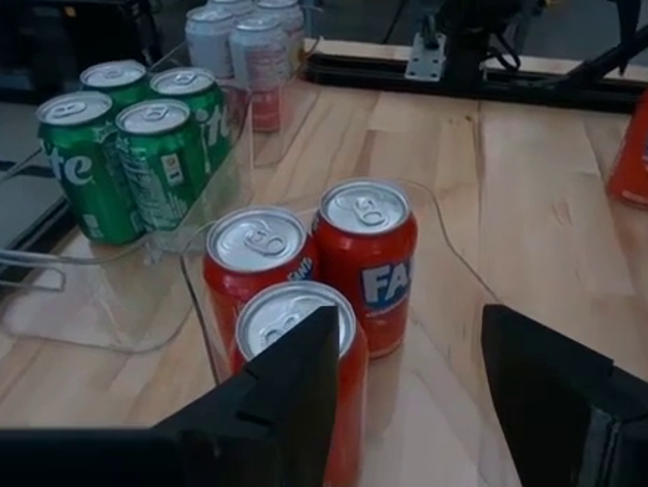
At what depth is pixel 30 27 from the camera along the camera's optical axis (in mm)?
2504

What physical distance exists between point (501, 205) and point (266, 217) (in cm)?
31.1

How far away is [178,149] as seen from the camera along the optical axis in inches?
14.75

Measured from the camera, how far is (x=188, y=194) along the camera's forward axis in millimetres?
399

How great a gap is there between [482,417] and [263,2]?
0.54 meters

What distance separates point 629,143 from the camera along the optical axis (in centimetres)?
45.3

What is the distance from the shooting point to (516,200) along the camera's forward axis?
489mm

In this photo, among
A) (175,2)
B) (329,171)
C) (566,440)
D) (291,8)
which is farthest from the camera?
(175,2)

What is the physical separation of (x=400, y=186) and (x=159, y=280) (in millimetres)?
261

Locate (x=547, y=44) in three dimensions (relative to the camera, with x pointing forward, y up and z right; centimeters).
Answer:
(304.2, 131.9, 148.2)

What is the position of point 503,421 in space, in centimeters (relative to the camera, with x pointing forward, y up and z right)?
(9.1, -3.5, 3.5)

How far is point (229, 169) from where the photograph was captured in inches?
17.63

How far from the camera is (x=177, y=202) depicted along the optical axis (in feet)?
1.31

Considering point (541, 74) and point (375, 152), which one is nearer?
point (375, 152)

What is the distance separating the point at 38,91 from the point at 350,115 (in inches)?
107.53

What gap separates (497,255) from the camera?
429 mm

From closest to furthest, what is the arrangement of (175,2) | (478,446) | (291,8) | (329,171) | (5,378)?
1. (478,446)
2. (5,378)
3. (329,171)
4. (291,8)
5. (175,2)

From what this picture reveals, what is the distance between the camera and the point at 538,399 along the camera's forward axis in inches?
2.95

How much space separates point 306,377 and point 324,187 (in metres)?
0.45

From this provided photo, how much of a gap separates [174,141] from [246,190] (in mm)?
138

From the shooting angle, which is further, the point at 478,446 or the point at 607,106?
the point at 607,106

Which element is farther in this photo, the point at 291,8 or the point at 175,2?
the point at 175,2

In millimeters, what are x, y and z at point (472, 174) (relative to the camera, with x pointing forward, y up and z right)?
(529, 78, 169)
